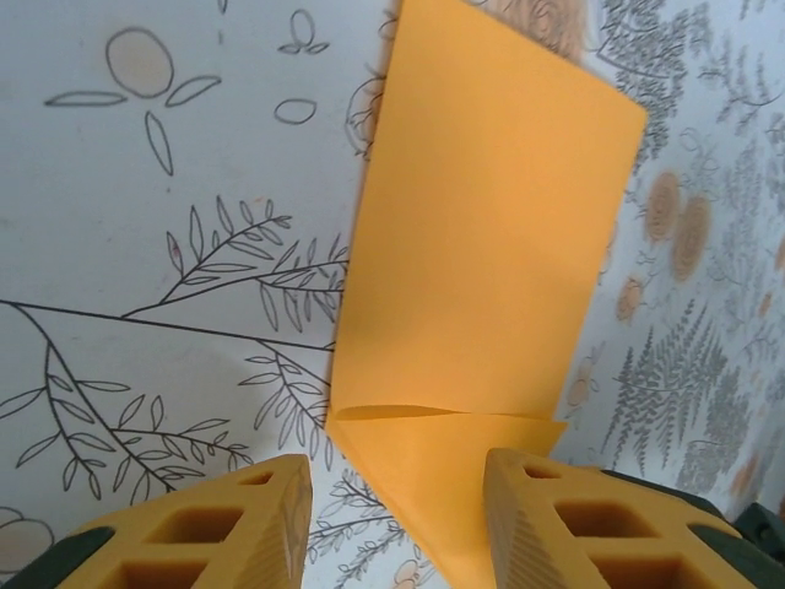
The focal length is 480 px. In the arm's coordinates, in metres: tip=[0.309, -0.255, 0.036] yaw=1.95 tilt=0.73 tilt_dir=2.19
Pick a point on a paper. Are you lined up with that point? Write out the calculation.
Paper: pixel (503, 156)
Going straight down, the gripper lands at: (331, 427)
Gap right in the picture ≈ 0.056 m
Gap up in the picture ≈ 0.059 m
Picture right, in the arm's axes = (cos(yaw), sin(yaw)) = (cos(1.95), sin(1.95)) = (-0.370, 0.929)
Picture up, in the arm's axes = (-sin(yaw), cos(yaw)) = (-0.929, -0.370)
Move = gap right × picture right + gap up × picture up = 0.056 × (-0.370, 0.929) + 0.059 × (-0.929, -0.370) = (-0.076, 0.030) m
Goal = tip + move = (0.309, -0.255) + (-0.076, 0.030) = (0.233, -0.225) m
Length of the move = √((-0.076)² + 0.030²) = 0.082 m
Lined up (within 0.02 m)? 0.082 ≥ 0.02, so no
